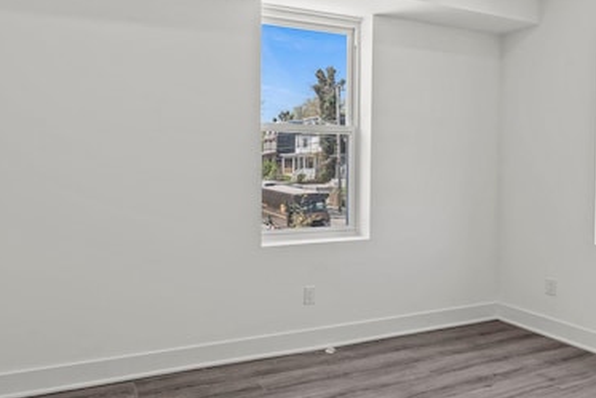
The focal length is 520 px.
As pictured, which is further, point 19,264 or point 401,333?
point 401,333

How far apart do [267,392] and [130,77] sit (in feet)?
6.50

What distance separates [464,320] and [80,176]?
3.15 meters

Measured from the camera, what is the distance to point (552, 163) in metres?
3.94

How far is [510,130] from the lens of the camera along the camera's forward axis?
14.0 ft

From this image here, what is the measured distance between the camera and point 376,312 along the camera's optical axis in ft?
12.9

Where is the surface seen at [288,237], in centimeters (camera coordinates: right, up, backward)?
(-7, -27, -376)

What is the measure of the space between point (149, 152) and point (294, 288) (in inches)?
53.3

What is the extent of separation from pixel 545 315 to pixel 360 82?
2.30 meters

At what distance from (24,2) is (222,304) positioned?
6.91ft

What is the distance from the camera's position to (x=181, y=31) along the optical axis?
3110mm

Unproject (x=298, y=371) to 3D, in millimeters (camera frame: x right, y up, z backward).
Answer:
(-2, -1072, -3268)

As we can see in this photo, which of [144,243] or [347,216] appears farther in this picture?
[347,216]

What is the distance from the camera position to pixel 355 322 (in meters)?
3.84

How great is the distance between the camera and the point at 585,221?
12.2ft

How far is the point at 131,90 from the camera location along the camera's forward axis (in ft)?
9.87

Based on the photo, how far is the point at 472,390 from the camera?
3.03m

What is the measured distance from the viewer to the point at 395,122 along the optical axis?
3913mm

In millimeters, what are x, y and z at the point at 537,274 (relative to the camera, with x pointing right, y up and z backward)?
(1881, -585, -4118)

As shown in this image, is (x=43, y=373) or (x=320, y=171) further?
(x=320, y=171)

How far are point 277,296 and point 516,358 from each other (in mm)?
1657
